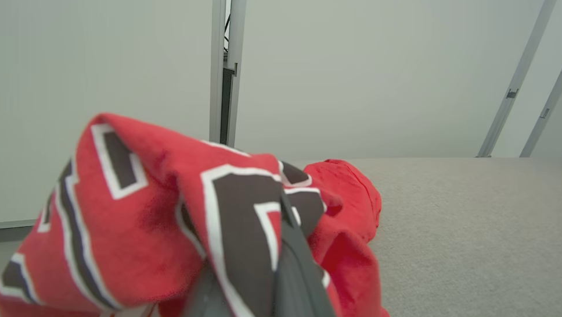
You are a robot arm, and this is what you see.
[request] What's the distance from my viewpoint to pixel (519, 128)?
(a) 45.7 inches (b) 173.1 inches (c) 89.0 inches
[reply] (a)
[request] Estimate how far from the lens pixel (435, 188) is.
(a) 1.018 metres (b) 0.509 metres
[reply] (b)
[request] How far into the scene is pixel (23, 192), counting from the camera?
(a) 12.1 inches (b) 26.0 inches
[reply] (b)
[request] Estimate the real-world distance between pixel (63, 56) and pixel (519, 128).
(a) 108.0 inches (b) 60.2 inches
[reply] (b)
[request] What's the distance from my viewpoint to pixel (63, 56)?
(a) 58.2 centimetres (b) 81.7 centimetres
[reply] (a)
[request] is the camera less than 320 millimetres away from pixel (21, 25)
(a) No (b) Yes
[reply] (a)
